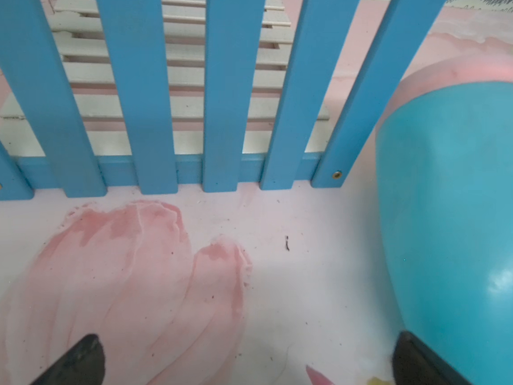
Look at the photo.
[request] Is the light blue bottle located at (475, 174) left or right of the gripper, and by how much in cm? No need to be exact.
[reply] 9 centimetres to the right
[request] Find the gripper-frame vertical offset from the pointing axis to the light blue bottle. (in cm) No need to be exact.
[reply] 4 centimetres up
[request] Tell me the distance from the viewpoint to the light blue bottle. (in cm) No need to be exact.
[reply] 12 centimetres
